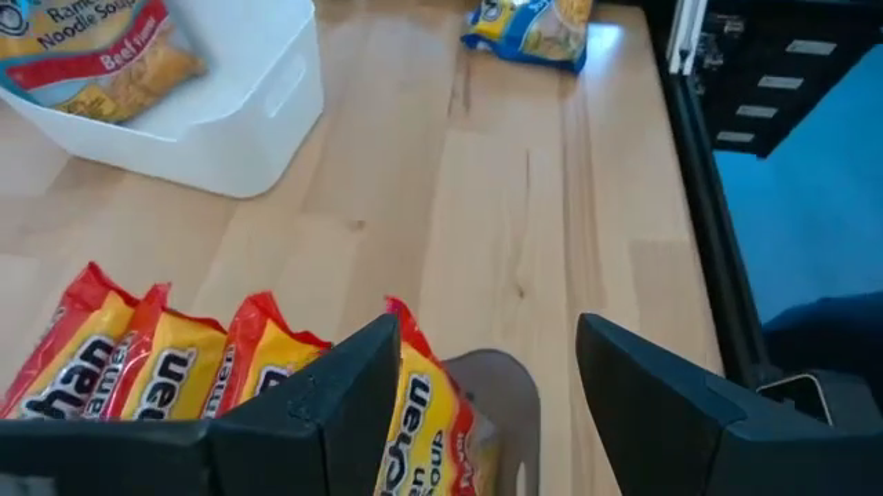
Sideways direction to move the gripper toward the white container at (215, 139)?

left

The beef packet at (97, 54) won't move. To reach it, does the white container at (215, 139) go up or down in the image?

up

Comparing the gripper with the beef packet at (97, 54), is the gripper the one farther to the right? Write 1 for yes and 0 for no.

1

